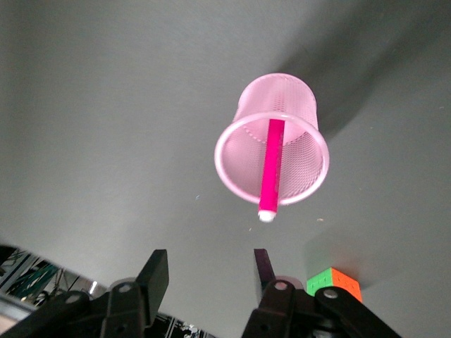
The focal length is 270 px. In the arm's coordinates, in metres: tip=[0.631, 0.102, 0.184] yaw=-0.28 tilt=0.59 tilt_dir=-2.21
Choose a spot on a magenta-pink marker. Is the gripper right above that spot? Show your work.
Magenta-pink marker: pixel (271, 170)
Going straight down, the gripper lands at: (247, 153)
Offset right in the image ≈ 0.026 m
Offset up in the image ≈ 0.010 m (measured in the arm's xy plane; from this camera angle, the point appears below the landing spot)
Image right, in the arm's axes = (cos(yaw), sin(yaw)) = (cos(-0.28), sin(-0.28)) = (0.961, -0.276)
Image up, in the arm's axes = (-sin(yaw), cos(yaw)) = (0.276, 0.961)
Move = offset right × image right + offset up × image up = 0.026 × (0.961, -0.276) + 0.010 × (0.276, 0.961) = (0.028, 0.002) m
Goal = tip + move = (0.631, 0.102) + (0.028, 0.002) = (0.659, 0.104) m
Distance to move = √(0.028² + 0.002²) = 0.028 m
Lined up (within 0.02 m)? 0.028 ≥ 0.02, so no
